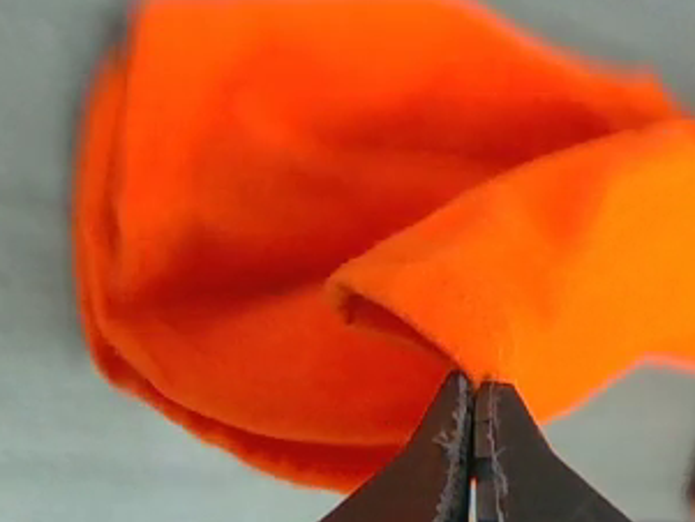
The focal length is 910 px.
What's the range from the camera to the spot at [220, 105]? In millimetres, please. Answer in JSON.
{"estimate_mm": 246}
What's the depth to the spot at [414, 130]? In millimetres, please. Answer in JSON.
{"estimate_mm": 272}
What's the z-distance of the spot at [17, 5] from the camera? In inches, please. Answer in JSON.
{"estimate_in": 8.9}
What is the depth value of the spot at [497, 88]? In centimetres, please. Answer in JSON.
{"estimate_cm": 28.0}
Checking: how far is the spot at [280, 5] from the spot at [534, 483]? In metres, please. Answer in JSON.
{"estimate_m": 0.185}
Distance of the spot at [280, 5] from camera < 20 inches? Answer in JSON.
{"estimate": true}
